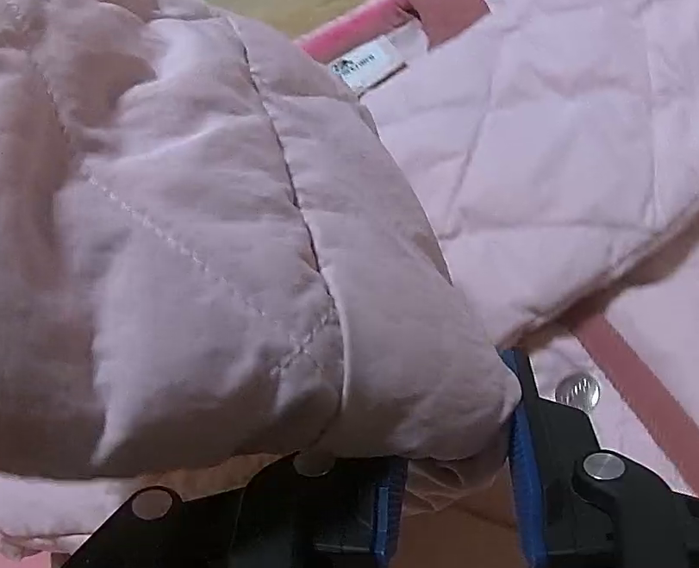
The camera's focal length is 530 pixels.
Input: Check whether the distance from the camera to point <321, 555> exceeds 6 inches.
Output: no
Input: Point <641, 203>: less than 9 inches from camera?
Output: yes
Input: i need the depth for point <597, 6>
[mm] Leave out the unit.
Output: 227
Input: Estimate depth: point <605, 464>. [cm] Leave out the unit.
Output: 7.2
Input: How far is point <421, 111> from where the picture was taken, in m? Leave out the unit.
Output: 0.234
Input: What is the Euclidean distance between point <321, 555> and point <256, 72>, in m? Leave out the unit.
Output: 0.084
